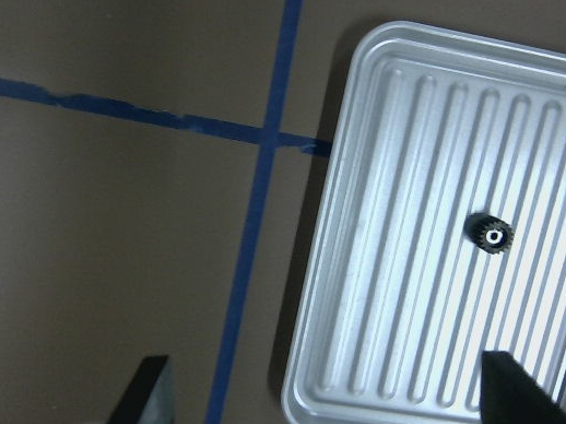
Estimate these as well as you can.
Q: left/right + up/down from the gripper's centerline to the tray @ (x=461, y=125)
Answer in m. Reply in plain English.
A: 0.095 meters to the right and 0.076 meters up.
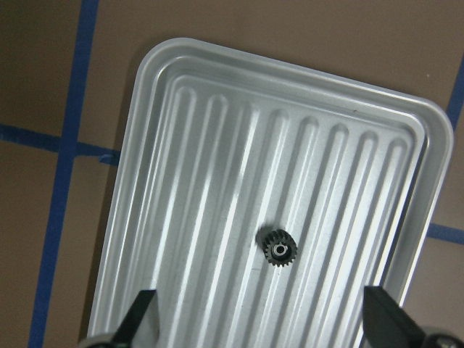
Q: left/right + up/down from the gripper's centerline to the tray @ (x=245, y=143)
Answer in m. Reply in plain English.
A: 0.004 meters to the left and 0.071 meters up.
